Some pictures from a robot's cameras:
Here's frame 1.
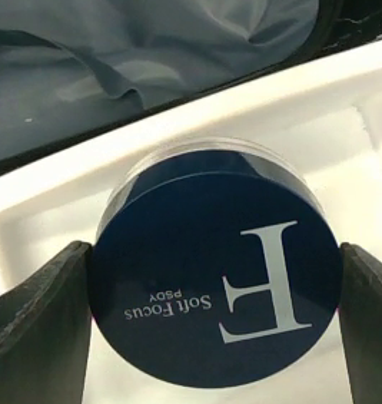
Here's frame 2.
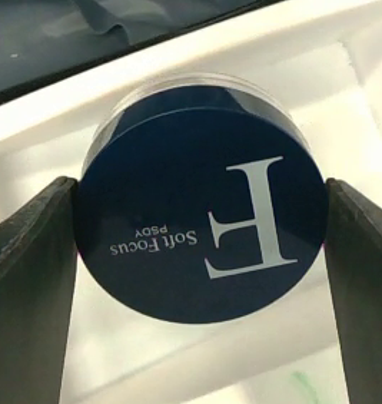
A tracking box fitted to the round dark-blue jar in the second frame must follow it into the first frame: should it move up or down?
down

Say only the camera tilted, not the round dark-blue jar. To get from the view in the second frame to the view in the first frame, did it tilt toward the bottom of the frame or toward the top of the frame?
toward the top of the frame

